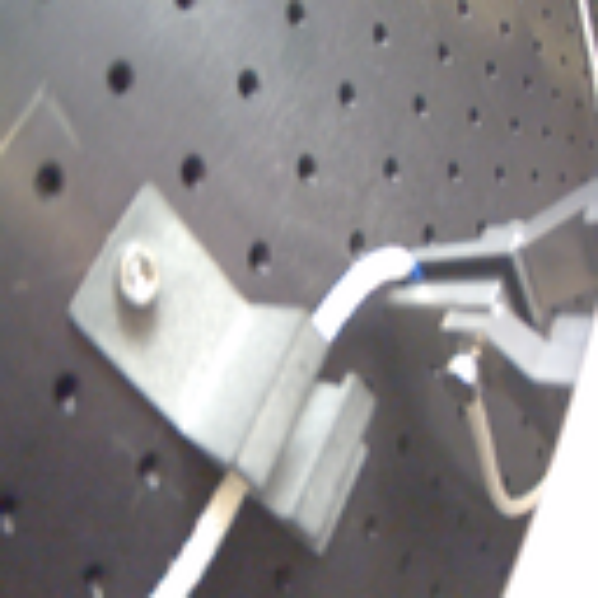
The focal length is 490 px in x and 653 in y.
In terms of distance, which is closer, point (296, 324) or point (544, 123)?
point (296, 324)

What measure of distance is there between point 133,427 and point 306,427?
0.134 feet

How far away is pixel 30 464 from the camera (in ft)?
0.31

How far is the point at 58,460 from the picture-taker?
97mm

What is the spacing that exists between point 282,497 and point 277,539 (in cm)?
2.9

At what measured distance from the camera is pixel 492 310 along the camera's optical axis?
10.3 centimetres

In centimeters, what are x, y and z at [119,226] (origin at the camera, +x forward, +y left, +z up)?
(10.2, 4.0, 1.3)

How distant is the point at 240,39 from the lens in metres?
0.12

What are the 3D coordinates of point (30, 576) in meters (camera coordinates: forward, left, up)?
(0.092, 0.061, -0.046)

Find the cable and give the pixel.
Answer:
(357, 301)

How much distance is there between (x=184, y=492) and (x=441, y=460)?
0.10 metres

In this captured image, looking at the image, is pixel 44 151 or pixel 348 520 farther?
pixel 348 520

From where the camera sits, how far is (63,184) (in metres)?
0.10

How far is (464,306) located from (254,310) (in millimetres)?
50

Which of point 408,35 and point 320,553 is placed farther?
point 408,35

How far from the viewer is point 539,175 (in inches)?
8.75

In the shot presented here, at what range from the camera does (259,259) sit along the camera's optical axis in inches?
5.36

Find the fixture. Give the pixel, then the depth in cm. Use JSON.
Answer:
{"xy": [198, 352], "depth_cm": 11.4}

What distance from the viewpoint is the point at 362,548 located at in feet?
0.50
